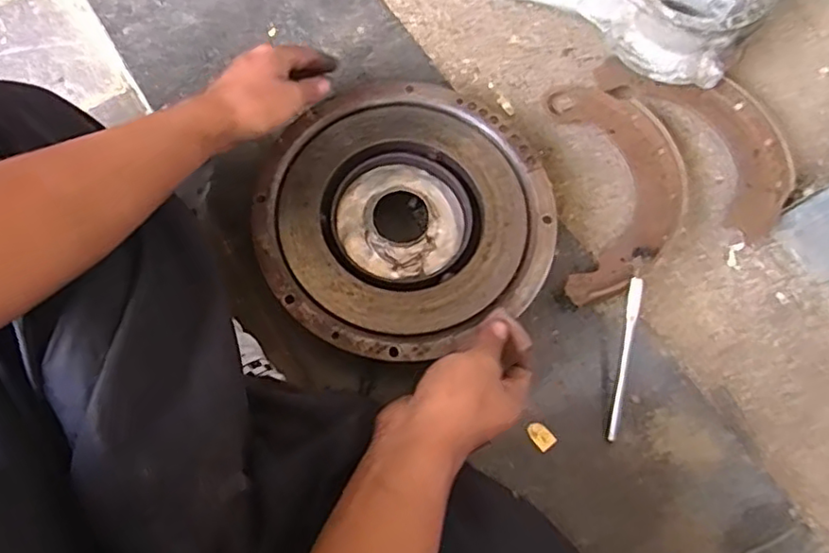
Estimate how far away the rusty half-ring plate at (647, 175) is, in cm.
60.2
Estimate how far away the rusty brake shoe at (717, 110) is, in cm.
61.9
